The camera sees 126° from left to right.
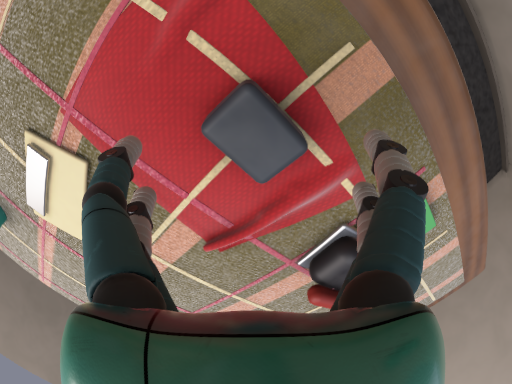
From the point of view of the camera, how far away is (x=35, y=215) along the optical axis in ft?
0.937

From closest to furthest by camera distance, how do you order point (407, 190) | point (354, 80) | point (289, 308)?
point (407, 190) < point (354, 80) < point (289, 308)

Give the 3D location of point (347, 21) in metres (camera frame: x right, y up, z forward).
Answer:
(0.080, 0.148, 0.153)

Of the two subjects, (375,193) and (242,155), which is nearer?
(375,193)

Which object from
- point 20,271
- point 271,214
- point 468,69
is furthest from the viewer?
point 20,271

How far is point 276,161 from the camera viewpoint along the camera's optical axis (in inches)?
7.76

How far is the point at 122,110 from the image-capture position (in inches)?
7.77

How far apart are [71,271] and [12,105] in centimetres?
37.5

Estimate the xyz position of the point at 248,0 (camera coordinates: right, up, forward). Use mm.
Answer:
(-6, 157, 145)

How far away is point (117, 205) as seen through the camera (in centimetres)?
6.8

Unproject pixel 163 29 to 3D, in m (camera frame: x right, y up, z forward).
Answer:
(-0.079, 0.139, 0.153)

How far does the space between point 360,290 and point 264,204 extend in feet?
0.739

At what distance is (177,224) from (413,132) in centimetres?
31.0

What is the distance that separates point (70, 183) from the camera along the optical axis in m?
0.238

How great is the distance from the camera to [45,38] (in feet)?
0.445

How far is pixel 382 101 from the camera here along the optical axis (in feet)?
0.644

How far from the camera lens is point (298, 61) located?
178 millimetres

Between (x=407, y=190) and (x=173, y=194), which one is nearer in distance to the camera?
(x=407, y=190)

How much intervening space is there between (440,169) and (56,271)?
785 mm

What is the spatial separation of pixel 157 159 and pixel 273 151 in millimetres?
127

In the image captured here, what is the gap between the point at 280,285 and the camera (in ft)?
1.247

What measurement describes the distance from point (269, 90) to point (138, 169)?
16.5 centimetres

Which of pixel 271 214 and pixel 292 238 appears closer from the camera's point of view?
pixel 271 214
